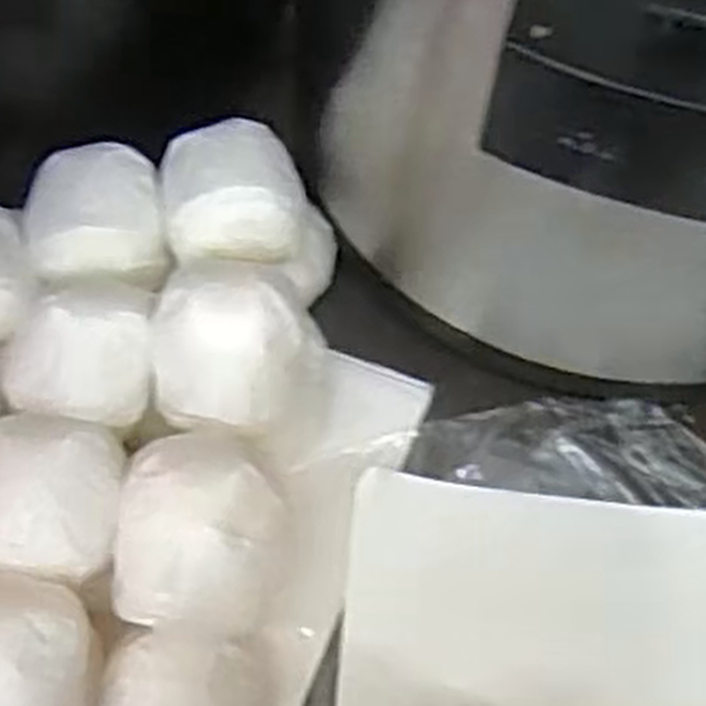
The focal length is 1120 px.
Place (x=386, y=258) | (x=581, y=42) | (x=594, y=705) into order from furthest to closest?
(x=386, y=258) → (x=594, y=705) → (x=581, y=42)

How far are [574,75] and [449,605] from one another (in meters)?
0.300

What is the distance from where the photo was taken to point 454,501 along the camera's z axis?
58.7 centimetres

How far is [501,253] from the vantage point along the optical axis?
1.900 feet

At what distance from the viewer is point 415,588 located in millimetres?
569

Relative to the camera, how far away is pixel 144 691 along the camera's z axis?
0.481 m

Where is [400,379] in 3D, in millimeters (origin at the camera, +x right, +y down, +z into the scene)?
(26, 14, 624)

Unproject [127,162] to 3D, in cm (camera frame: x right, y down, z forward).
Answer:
(-11.8, -10.0, 57.7)

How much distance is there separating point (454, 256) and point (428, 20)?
5.16 inches

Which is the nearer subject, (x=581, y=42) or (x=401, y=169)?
(x=581, y=42)

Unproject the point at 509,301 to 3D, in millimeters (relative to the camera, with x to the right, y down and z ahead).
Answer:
(82, -27, 595)

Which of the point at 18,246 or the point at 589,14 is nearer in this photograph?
the point at 589,14

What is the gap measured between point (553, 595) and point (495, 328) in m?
0.142

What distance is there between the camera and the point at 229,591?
0.476 metres

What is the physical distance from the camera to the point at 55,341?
519 mm

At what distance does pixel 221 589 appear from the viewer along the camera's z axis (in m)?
0.473

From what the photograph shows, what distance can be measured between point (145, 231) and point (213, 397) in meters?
0.105

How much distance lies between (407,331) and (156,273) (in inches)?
6.09

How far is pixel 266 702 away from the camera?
0.532 m

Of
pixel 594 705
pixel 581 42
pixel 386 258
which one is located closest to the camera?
pixel 581 42

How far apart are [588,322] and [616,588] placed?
0.136m

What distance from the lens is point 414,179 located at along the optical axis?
57.0 cm

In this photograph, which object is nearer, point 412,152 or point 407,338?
point 412,152
